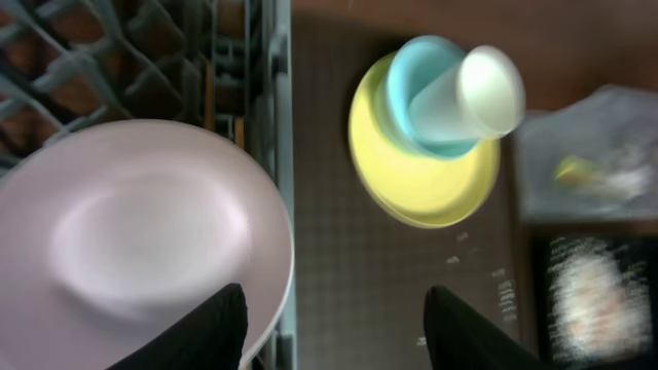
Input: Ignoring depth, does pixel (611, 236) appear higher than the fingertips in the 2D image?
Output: yes
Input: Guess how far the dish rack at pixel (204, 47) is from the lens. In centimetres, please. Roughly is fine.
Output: 28 centimeters
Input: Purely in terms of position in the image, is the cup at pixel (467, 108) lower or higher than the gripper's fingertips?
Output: higher
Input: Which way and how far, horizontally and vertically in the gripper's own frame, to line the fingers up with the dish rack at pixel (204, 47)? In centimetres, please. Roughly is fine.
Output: 11 centimeters left, 5 centimeters up
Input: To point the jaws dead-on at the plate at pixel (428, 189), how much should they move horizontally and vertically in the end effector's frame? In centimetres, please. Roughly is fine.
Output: 10 centimeters right, 9 centimeters down
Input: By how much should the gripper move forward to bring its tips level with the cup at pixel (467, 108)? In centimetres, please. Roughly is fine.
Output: 21 centimeters
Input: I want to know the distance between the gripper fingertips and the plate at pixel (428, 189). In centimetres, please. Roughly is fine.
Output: 29 centimeters
